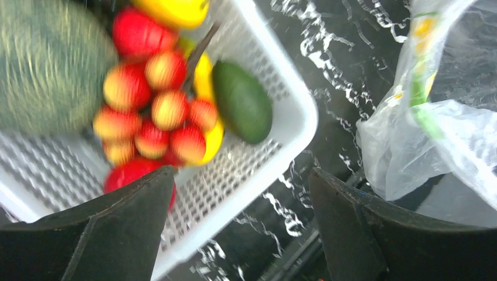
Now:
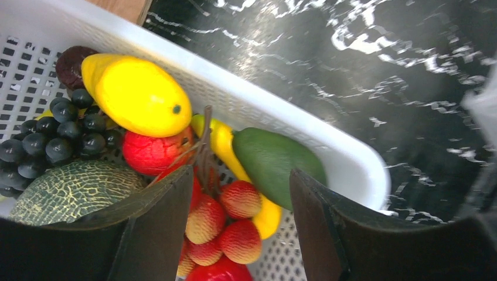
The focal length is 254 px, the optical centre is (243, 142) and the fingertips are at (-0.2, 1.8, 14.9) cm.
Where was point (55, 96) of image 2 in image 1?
out of view
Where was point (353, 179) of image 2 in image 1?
[291, 123]
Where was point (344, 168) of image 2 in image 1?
[289, 114]
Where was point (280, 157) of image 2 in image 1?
[249, 93]
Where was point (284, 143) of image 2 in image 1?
[255, 86]
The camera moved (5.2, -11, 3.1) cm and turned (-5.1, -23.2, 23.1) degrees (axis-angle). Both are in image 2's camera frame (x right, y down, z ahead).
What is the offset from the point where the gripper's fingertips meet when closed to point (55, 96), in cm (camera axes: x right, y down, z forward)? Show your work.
In image 1: out of view, so can't triangulate
Depth ≈ 26.0 cm
Right of the camera ≈ -19.5 cm
Down from the camera ≈ -4.8 cm
From the fingertips = (right, down, depth) - fingertips = (-19.5, -4.8, 26.0) - (-0.2, 1.8, 14.9) = (-19.3, -6.6, 11.1) cm
Between the fingers? no
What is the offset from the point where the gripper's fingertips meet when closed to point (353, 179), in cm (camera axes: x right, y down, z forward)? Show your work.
In image 1: (291, 123)
Lens distortion: small
Without the rotation = (291, 123) rotated by (5.1, 23.2, -23.1) degrees = (392, 51)
Disparity in y = 51 - 179 = -128 px
Pixels from centre = 51 - 142 = -91 px
Depth = (focal length × move down - pixels from centre × move ahead) / disparity = (254 × (-11) - (-91) × 3.1) / (-128) = (-2794 - (-282.1)) / (-128) = -2511.9 / (-128) = 19.6 cm
Right of the camera = (x - centre x) × depth / focal length = (353 - 243) × 19.6 / 254 = 8.5 cm
Down from the camera = (y - centre y) × depth / focal length = (179 - 142) × 19.6 / 254 = 2.9 cm
From the fingertips = (right, down, depth) - fingertips = (8.5, 2.9, 19.6) - (-0.2, 1.8, 14.9) = (8.7, 1.1, 4.7) cm
Between the fingers? no
